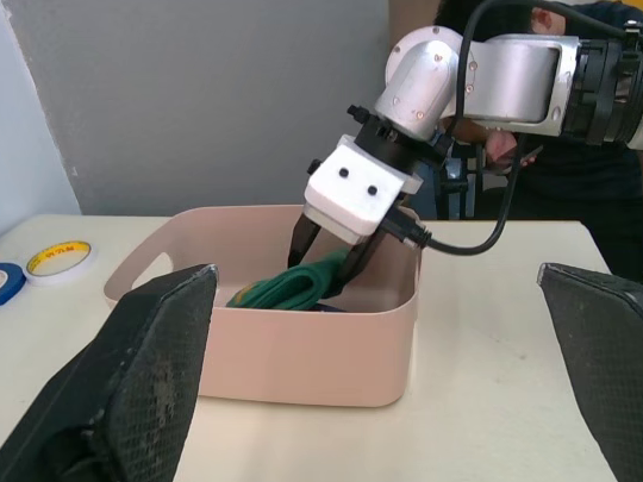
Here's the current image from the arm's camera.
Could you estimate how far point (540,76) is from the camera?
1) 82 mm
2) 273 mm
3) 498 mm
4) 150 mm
2
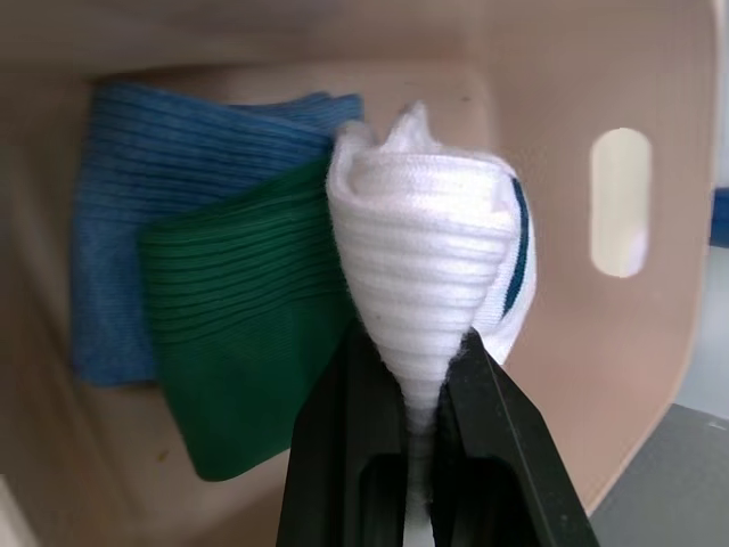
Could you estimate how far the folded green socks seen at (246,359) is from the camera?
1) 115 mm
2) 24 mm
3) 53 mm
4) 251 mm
1
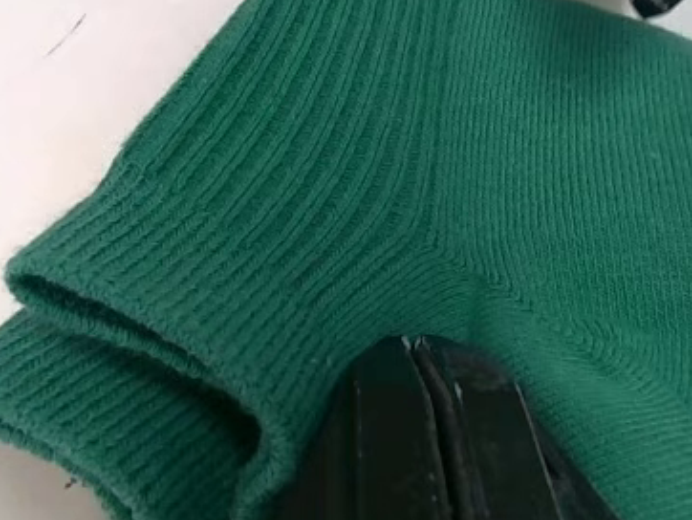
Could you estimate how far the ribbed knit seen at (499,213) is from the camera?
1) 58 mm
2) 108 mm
2
